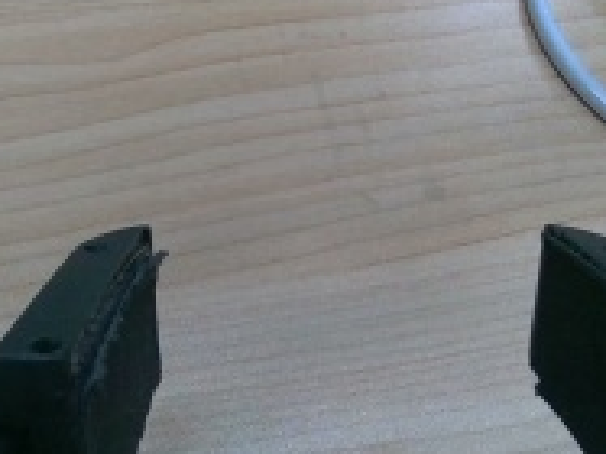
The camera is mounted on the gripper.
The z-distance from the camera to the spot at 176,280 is 15 cm.
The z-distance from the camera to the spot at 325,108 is 18 cm.
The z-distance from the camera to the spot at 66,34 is 18 cm.
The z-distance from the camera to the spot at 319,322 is 15 cm.
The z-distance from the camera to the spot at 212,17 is 19 cm.
